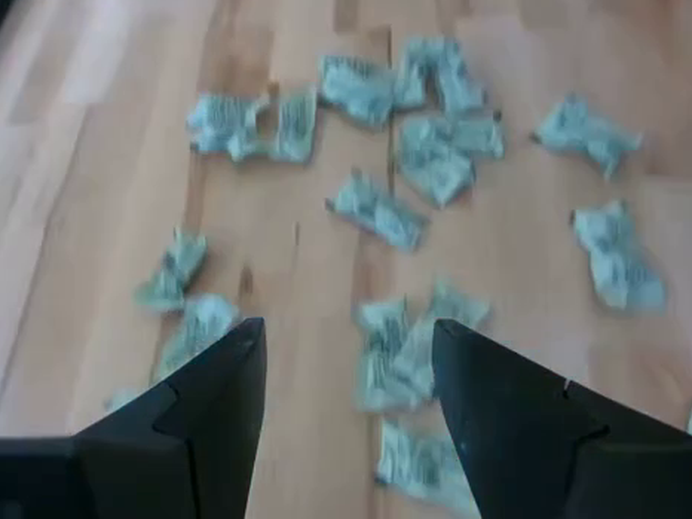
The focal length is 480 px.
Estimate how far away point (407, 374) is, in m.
0.22
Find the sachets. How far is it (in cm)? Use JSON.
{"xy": [377, 208], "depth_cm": 26.9}
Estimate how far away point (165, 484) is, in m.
0.05
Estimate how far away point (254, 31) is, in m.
0.37
